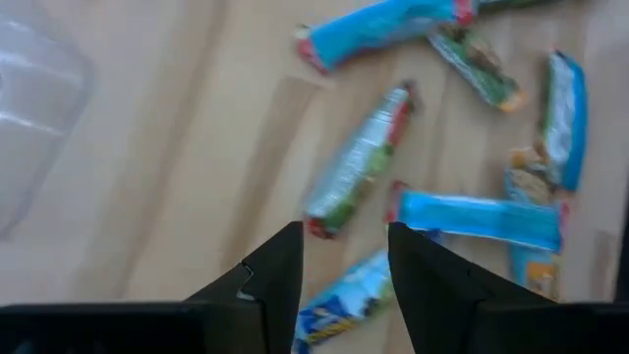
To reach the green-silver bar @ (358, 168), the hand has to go right.
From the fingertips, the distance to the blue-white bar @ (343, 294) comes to 12 cm.
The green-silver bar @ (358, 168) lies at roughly 22 cm from the camera.
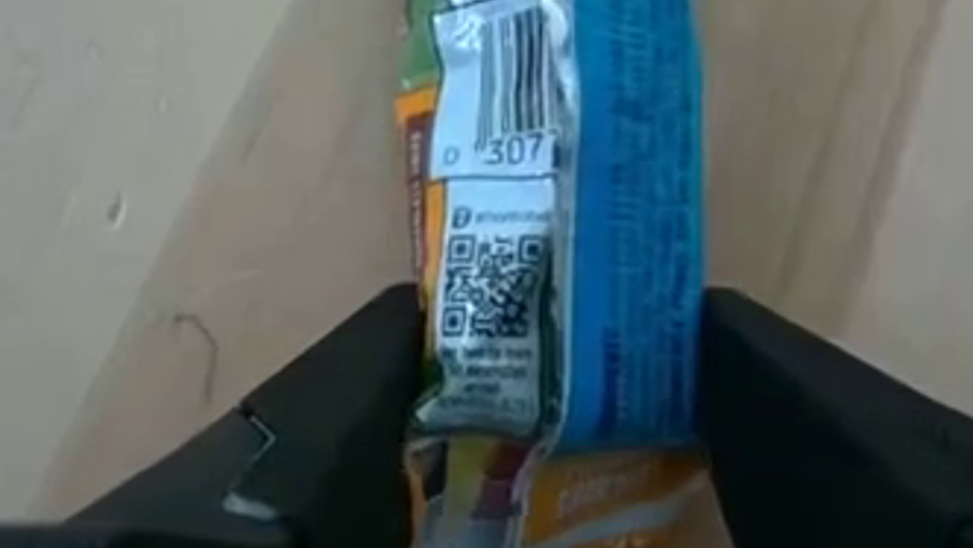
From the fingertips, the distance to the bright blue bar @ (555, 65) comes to 3 cm.
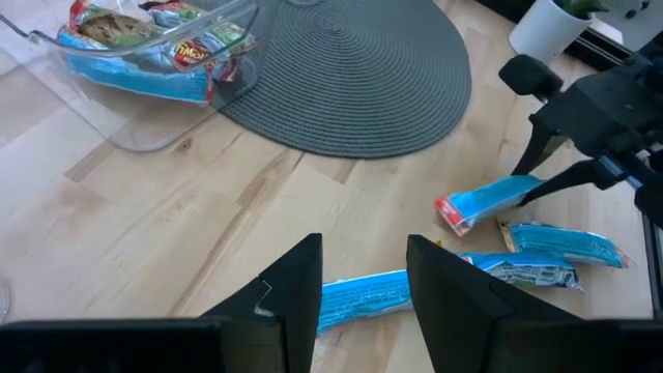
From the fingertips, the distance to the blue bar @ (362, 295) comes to 13 cm.
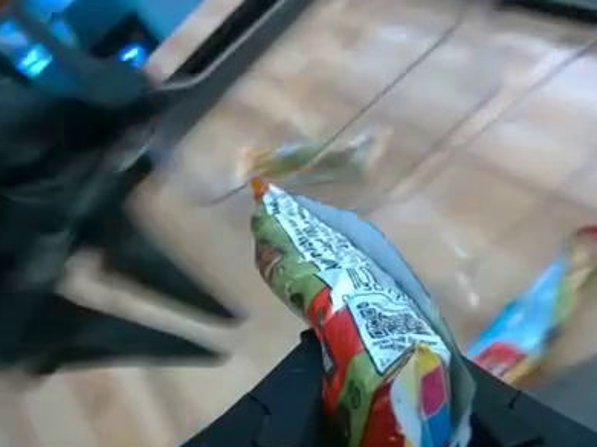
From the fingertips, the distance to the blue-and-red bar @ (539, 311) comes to 19 cm.
